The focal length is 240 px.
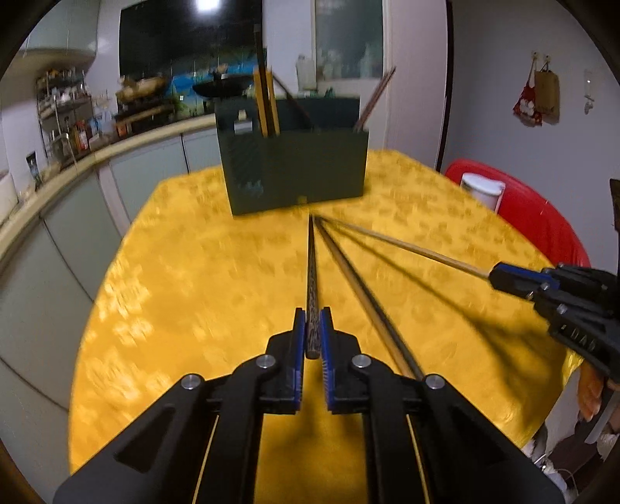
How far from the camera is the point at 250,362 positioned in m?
0.079

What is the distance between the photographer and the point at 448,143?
185.9 centimetres

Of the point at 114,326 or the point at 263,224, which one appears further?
the point at 263,224

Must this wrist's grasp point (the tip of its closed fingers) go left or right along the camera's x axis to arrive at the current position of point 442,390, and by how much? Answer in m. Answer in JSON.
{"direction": "right", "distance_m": 0.044}

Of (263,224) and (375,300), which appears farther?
(263,224)

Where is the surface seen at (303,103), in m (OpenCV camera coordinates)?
(-0.007, -0.221, 0.291)

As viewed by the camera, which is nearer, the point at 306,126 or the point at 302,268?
the point at 302,268

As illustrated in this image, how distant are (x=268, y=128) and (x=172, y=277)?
0.214 metres

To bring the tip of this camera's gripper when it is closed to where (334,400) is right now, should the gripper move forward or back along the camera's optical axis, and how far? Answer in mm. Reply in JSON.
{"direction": "back", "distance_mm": 65}

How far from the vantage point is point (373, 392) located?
64mm

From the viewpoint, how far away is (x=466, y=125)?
157.0 centimetres

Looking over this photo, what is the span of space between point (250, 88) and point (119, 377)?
5.067 ft

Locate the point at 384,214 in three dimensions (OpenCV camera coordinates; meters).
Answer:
(0.112, -0.063, 0.336)

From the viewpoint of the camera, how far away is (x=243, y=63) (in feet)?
3.441

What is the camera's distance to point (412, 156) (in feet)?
2.897

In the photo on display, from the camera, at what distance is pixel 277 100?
0.278m

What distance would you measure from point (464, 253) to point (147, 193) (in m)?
1.146

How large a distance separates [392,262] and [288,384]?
0.699 ft

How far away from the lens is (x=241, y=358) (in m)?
0.173

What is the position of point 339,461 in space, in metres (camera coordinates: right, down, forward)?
(0.020, 0.131, 0.111)

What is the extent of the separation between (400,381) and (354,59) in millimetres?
1206

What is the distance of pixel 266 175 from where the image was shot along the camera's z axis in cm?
30.8

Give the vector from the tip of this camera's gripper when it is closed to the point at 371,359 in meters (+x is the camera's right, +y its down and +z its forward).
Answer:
(0.023, 0.003, -0.050)

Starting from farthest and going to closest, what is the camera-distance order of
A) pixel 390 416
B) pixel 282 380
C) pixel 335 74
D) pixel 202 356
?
1. pixel 335 74
2. pixel 202 356
3. pixel 282 380
4. pixel 390 416

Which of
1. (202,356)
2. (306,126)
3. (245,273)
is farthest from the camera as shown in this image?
(306,126)

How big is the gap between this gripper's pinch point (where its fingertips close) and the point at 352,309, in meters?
0.089

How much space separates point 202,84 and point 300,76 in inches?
25.36
